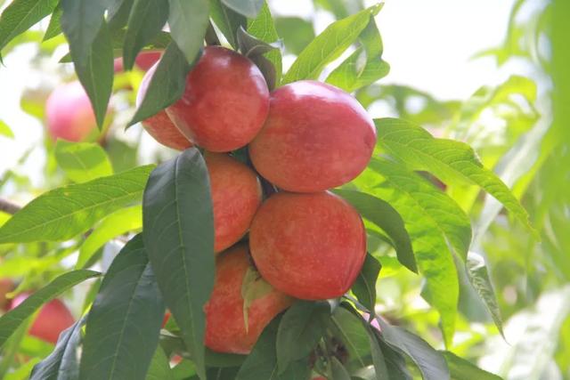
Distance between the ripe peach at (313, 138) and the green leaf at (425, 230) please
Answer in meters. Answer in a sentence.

I get 0.142 m.

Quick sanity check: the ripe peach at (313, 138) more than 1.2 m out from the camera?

No

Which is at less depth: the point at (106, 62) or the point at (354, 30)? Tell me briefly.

Looks like the point at (106, 62).

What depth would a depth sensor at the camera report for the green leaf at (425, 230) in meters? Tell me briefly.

0.750 m, roughly.

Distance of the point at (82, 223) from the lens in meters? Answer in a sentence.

The point at (82, 223) sits about 0.719 m away.

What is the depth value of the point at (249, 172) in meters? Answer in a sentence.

The point at (249, 172) sits about 0.654 m away.

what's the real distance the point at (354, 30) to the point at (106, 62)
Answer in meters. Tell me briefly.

0.182 m or so.

